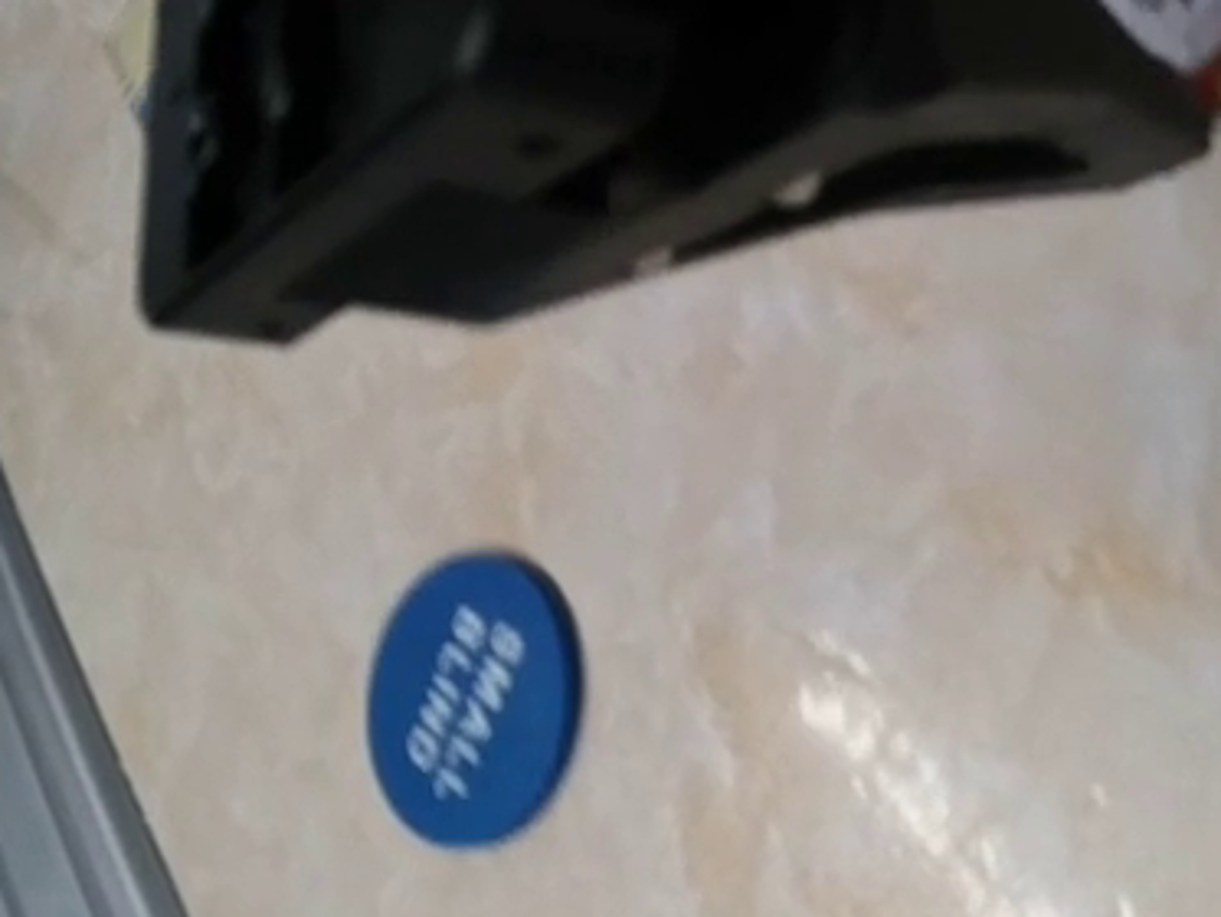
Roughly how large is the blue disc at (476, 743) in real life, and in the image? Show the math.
Real size ~ 4.8 cm
Opposite edges: (476, 555), (476, 846)
Size in pixels = 846 - 555 = 291 px
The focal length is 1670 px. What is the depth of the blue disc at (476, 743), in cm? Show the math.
Distance from the camera = focal length * real size / size in pixels = 1670 * 4.8 / 291 = 27.5 cm
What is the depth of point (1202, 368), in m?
0.200
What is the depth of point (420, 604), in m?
0.281
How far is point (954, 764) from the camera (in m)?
0.212
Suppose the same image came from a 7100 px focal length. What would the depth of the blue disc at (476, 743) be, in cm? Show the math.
Distance from the camera = focal length * real size / size in pixels = 7100 * 4.8 / 291 = 117.1 cm
